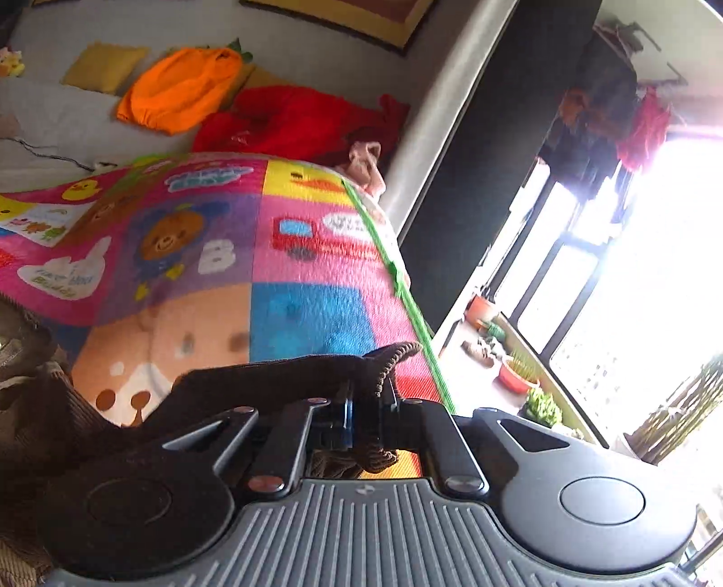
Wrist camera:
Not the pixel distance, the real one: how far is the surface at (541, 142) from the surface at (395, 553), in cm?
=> 103.3 cm.
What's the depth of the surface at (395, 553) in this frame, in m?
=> 0.041 m.
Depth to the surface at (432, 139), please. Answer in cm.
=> 66.0 cm.
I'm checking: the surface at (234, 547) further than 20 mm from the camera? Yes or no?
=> Yes.
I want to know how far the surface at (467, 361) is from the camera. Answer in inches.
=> 90.2 in.
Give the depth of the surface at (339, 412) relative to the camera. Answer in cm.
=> 9.6 cm.
